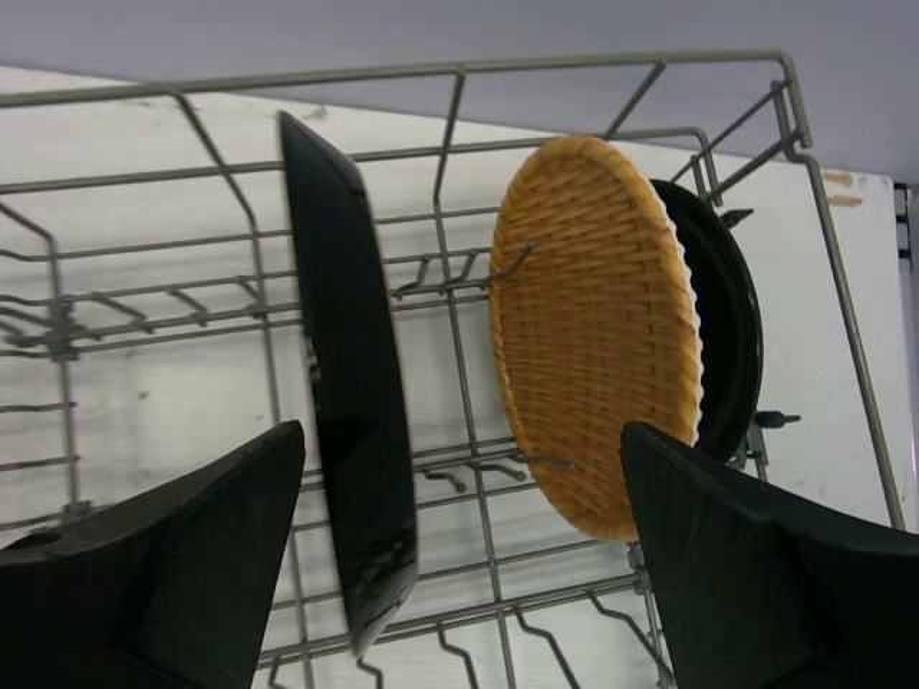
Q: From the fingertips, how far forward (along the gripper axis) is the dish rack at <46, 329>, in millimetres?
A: ~145 mm
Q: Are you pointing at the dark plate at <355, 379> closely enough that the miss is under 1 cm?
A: no
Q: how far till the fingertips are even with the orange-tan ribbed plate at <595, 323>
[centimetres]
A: ~9.2 cm
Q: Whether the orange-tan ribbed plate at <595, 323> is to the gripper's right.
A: yes
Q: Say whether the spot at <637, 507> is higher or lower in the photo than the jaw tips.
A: lower
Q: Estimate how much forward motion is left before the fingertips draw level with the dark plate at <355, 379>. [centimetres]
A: ~1.3 cm
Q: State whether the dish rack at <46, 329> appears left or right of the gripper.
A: left
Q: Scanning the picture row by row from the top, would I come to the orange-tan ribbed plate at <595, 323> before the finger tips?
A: yes
